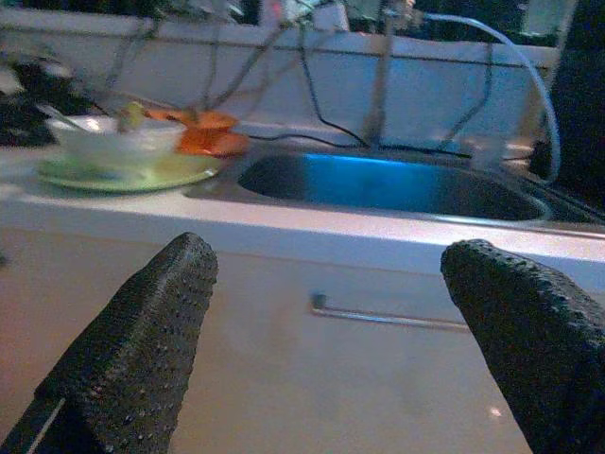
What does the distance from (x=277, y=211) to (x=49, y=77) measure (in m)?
0.694

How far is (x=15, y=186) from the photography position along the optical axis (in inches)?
17.86

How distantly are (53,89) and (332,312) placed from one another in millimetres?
781

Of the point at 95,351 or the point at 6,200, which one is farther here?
the point at 6,200

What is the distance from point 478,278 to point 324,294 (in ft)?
1.095

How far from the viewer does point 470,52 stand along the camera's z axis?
0.764 meters

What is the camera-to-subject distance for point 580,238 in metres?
0.420

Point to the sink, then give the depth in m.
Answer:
(379, 184), 0.791 m

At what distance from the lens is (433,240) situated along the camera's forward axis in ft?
1.257

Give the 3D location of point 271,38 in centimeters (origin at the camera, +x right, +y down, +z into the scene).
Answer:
(-6.9, -38.9, 78.3)

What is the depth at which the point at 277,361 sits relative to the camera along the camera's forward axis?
0.463 metres

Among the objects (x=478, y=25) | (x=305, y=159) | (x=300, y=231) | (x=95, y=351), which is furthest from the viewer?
(x=305, y=159)

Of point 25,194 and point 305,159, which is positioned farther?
point 305,159

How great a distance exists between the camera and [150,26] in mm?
802

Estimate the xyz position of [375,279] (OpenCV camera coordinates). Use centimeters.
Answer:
(7.4, 5.5, 40.2)

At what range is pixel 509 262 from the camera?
3.19 inches

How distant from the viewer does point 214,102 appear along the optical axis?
0.857m

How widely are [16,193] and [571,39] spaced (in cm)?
85.0
